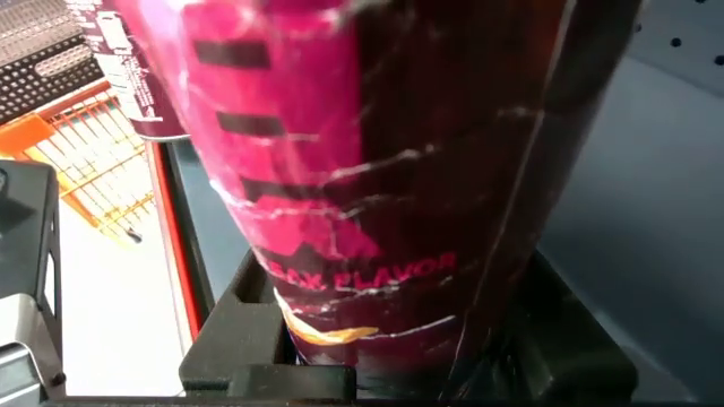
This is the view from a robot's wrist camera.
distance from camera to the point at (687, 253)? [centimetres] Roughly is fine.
16cm.

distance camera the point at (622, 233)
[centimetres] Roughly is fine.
17cm.

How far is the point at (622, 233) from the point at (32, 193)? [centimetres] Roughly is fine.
55cm.

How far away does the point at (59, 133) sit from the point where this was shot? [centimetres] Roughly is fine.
58cm.

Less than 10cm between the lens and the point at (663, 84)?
No.

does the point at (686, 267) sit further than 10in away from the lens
No.

